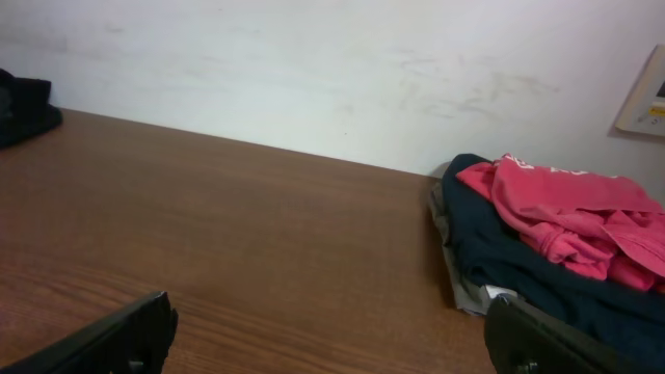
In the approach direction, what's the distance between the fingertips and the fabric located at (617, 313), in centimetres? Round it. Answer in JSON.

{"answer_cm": 15}

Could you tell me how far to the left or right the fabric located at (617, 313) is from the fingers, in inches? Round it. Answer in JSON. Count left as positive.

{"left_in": -10}

